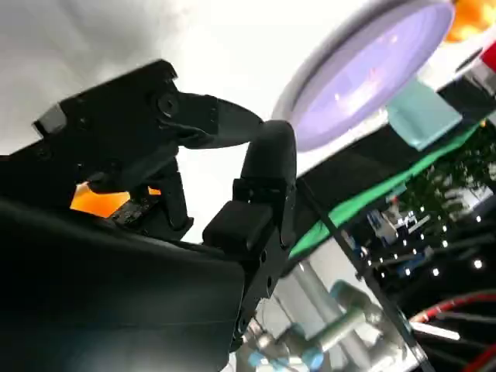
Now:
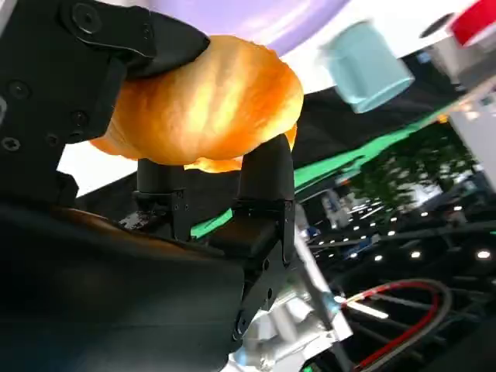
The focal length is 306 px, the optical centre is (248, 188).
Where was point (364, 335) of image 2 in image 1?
[438, 359]
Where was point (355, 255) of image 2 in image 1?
[410, 272]
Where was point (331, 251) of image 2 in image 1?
[381, 270]
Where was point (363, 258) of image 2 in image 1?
[419, 274]
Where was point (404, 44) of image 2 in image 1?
[442, 80]
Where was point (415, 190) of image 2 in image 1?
[464, 195]
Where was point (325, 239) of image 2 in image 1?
[373, 258]
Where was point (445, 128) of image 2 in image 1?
[485, 128]
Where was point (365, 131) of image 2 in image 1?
[412, 153]
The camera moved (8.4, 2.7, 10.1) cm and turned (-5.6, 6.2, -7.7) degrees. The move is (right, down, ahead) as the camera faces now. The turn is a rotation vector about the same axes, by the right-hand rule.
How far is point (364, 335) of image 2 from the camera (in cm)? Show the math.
Same point in image 1: (438, 359)
Lens distortion: small
Without the rotation = (438, 359) rotated by (5.6, -6.2, 7.7) degrees = (367, 333)
Shift in x = 367 - 364 = 3 px, too small to triangulate
Depth ≈ 477.6 cm
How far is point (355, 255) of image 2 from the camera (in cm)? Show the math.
Same point in image 1: (410, 272)
Lens distortion: small
Without the rotation = (410, 272) rotated by (5.6, -6.2, 7.7) degrees = (357, 255)
Shift in x = 357 - 355 = 2 px, too small to triangulate
Depth ≈ 563.0 cm
